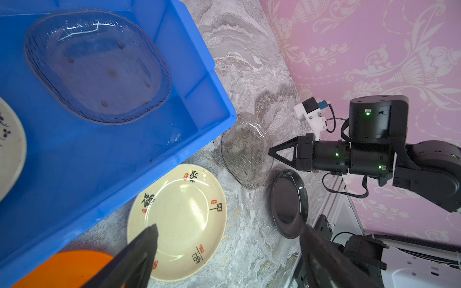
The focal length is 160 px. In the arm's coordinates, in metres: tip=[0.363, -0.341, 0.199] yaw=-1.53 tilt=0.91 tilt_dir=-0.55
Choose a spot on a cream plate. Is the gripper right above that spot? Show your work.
Cream plate: pixel (181, 203)
Going straight down, the gripper lands at: (154, 206)
Error right in the picture ≈ 0.040 m
Error up in the picture ≈ 0.001 m
Picture right, in the arm's axes = (cos(yaw), sin(yaw)) = (cos(-1.53), sin(-1.53)) = (0.041, -0.999)
Picture up, in the arm's axes = (-sin(yaw), cos(yaw)) = (0.999, 0.041)
Move = error right × picture right + error up × picture up = 0.040 × (0.041, -0.999) + 0.001 × (0.999, 0.041) = (0.003, -0.040) m
New position = tip + move = (0.363, -0.341) + (0.003, -0.040) = (0.366, -0.381) m
Length of the move = √(0.003² + (-0.040)²) = 0.040 m
Lined up (within 0.02 m)? 0.040 ≥ 0.02, so no
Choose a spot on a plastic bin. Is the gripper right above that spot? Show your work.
Plastic bin: pixel (92, 164)
Going straight down, the gripper lands at: (154, 206)
Error right in the picture ≈ -0.079 m
Error up in the picture ≈ 0.052 m
Picture right, in the arm's axes = (cos(yaw), sin(yaw)) = (cos(-1.53), sin(-1.53)) = (0.041, -0.999)
Picture up, in the arm's axes = (-sin(yaw), cos(yaw)) = (0.999, 0.041)
Move = error right × picture right + error up × picture up = -0.079 × (0.041, -0.999) + 0.052 × (0.999, 0.041) = (0.049, 0.081) m
New position = tip + move = (0.363, -0.341) + (0.049, 0.081) = (0.412, -0.260) m
Length of the move = √(0.049² + 0.081²) = 0.095 m
Lined up (within 0.02 m)? 0.095 ≥ 0.02, so no
